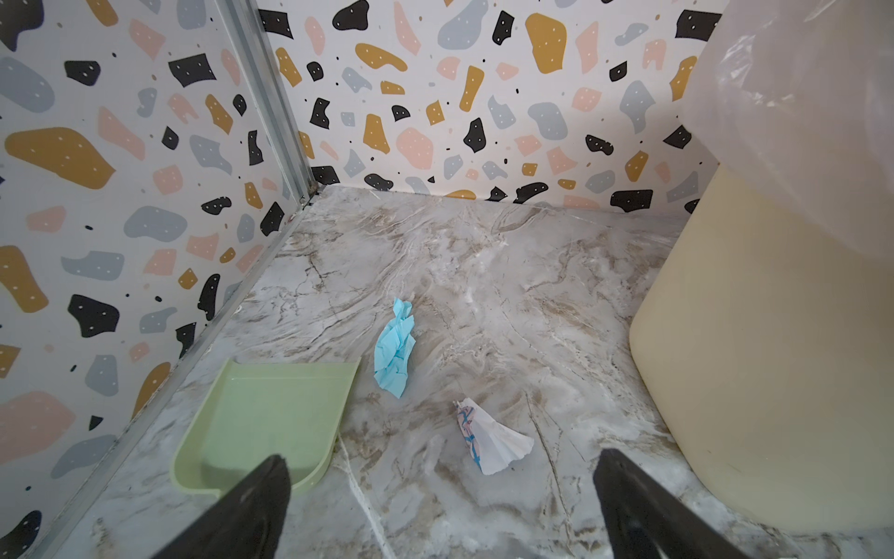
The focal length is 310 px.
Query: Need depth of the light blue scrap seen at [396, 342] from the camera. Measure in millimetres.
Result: ~308 mm
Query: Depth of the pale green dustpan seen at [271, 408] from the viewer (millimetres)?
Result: ~284 mm
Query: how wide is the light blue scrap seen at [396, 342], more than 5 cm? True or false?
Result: false
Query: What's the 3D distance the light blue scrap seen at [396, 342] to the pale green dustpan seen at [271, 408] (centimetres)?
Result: ~12.3 cm
